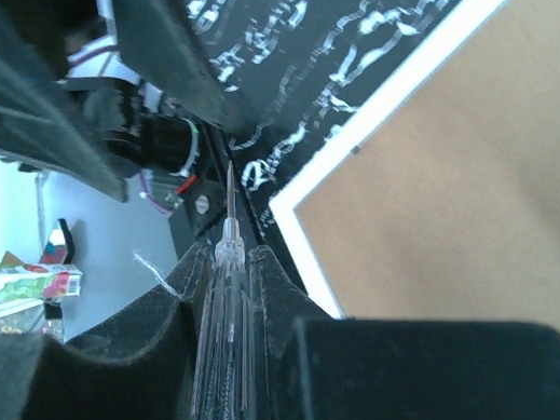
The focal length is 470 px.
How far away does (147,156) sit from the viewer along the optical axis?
0.456m

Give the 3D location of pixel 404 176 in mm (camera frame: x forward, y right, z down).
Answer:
(306, 79, -22)

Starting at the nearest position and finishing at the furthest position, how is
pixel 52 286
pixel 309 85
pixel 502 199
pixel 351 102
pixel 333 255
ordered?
pixel 502 199 < pixel 333 255 < pixel 351 102 < pixel 309 85 < pixel 52 286

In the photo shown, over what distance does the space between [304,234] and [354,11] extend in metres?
0.185

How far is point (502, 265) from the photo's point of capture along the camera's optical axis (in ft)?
0.847

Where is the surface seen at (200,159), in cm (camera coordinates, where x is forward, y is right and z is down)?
(50.5, -8.7, -5.5)

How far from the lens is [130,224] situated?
2.082 feet

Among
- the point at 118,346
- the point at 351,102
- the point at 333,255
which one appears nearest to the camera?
the point at 118,346

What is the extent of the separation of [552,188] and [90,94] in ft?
1.235

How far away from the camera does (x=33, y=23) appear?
0.182 metres

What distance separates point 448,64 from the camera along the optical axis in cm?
29.1

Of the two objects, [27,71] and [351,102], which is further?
[351,102]

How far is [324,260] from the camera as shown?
1.132 feet

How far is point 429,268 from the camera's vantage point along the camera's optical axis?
0.942 ft

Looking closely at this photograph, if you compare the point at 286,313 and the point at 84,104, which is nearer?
the point at 286,313

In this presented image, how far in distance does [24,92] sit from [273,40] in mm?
326

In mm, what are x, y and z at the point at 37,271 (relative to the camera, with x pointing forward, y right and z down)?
(706, -377, 95)

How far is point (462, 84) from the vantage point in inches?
11.13

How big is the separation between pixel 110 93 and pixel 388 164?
26.6 centimetres

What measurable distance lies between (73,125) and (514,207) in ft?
0.727

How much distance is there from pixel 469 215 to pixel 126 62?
0.667 ft

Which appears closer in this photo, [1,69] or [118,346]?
[118,346]

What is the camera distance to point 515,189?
0.257 meters
